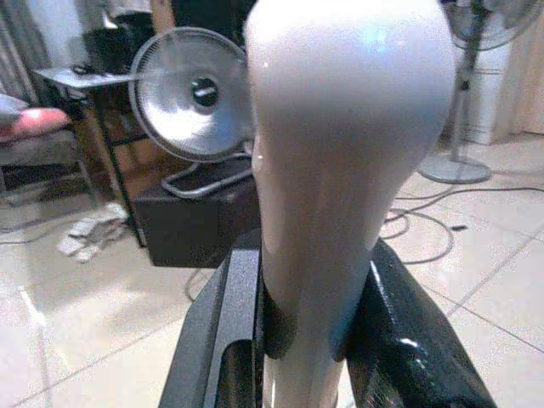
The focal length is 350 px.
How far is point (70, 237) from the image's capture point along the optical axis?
4.644 feet

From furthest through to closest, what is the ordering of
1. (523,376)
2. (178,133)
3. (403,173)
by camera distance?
(178,133)
(523,376)
(403,173)

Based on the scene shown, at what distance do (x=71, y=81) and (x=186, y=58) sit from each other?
0.523 metres

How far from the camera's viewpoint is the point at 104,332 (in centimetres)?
100.5

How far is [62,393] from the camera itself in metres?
0.859

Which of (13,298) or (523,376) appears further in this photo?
(13,298)

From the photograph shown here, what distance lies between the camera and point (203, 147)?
1.089m

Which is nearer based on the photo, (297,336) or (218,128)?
(297,336)

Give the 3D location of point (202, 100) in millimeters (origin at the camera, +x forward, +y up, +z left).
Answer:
(1069, 316, 224)

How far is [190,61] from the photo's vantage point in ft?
3.508

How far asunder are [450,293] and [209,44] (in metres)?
1.064

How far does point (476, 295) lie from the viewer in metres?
1.003

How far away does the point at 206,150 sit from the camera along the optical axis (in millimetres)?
1092

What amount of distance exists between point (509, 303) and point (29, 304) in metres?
1.476

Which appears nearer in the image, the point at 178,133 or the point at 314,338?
the point at 314,338

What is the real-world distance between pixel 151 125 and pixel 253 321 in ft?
3.423

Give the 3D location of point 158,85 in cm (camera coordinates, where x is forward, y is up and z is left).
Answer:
(102.6, 34.9, 34.7)

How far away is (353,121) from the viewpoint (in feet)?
0.174

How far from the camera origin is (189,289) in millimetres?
1133

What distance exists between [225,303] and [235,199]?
3.392ft

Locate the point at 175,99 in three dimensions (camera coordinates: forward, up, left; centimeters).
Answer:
(104.9, 31.3, 30.2)

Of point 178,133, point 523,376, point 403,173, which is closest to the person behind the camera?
point 403,173
